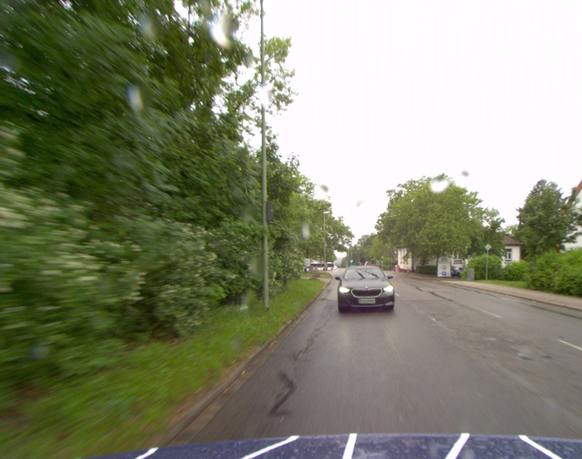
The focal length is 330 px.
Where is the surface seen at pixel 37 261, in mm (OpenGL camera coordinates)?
(-2146, -313, -3372)

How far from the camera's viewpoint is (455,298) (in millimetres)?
14572

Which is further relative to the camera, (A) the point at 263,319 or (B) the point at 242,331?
(A) the point at 263,319

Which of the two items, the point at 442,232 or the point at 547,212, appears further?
the point at 442,232

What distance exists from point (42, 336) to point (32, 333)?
346 millimetres

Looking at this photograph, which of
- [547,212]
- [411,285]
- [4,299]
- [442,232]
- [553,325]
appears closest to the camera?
[4,299]

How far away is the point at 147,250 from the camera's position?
17.3ft

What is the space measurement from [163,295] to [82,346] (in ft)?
7.09

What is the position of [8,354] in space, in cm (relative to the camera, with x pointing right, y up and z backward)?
(-208, -97, -288)

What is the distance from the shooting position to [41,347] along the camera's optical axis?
345 cm

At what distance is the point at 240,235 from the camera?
8.70 meters

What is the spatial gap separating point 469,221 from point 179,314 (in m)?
38.4

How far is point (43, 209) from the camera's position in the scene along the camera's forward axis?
181 inches

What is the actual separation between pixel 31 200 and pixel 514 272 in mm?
30588

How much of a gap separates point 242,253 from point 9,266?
20.2ft

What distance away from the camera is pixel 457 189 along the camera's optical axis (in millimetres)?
36479

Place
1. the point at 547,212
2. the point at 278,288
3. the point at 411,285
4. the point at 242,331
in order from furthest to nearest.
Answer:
1. the point at 411,285
2. the point at 547,212
3. the point at 278,288
4. the point at 242,331

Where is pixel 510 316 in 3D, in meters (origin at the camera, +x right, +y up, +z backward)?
(6.94, -2.70, -9.14)

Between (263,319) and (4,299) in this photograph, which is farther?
(263,319)

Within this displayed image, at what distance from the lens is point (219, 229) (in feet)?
29.9

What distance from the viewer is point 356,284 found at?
36.5 ft

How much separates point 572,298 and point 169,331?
1613cm

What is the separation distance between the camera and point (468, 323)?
26.5ft
